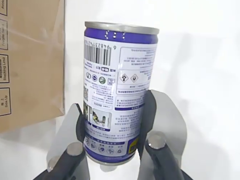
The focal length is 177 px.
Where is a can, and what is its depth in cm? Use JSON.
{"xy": [118, 68], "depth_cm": 9.3}
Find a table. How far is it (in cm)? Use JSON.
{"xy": [236, 49], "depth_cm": 20.9}
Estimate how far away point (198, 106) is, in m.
0.230
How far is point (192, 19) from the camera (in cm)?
22.4
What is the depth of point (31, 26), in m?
0.238
